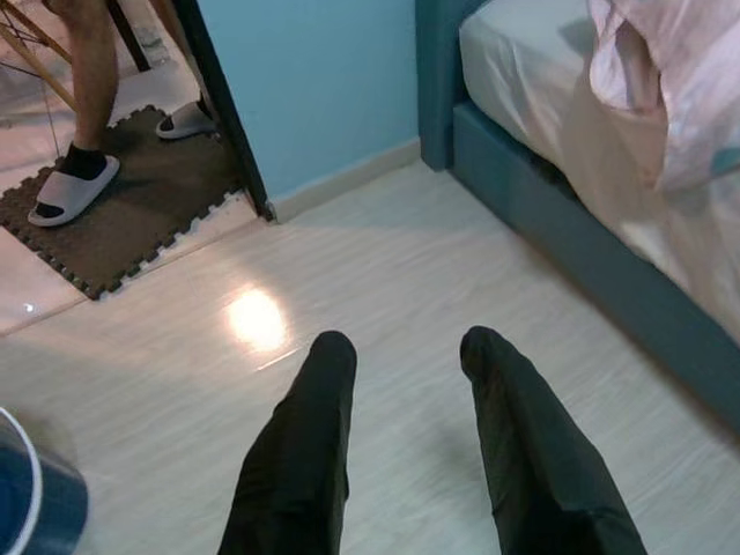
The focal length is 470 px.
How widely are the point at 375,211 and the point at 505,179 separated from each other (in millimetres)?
314

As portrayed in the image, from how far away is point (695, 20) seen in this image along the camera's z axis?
52.6 cm

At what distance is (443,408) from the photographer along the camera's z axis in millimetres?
819

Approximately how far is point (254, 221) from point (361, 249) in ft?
0.949

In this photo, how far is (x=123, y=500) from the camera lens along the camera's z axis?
80.5 centimetres

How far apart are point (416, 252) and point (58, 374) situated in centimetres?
78.0

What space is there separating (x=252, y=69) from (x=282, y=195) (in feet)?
0.994

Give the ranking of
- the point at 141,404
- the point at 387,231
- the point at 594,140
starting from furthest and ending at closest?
1. the point at 387,231
2. the point at 141,404
3. the point at 594,140

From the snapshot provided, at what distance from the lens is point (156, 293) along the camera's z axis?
1.049 meters

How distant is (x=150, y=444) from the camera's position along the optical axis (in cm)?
85.4

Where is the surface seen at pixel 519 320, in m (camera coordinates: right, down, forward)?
(0.281, 0.086, 0.897)

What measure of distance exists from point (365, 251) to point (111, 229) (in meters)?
0.654

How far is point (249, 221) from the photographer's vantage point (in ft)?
3.775

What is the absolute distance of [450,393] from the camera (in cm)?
83.3

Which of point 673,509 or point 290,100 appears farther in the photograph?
point 290,100

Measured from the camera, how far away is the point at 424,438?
2.604ft

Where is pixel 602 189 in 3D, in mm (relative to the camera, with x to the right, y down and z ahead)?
(345, -130, 702)

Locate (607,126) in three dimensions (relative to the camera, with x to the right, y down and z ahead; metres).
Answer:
(0.324, -0.205, 0.643)

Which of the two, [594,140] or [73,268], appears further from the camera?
[73,268]

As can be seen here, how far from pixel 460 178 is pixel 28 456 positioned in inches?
38.26

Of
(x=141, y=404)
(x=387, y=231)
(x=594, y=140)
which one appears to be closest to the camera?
(x=594, y=140)

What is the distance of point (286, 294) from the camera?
1.006 metres

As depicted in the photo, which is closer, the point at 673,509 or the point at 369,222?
the point at 673,509
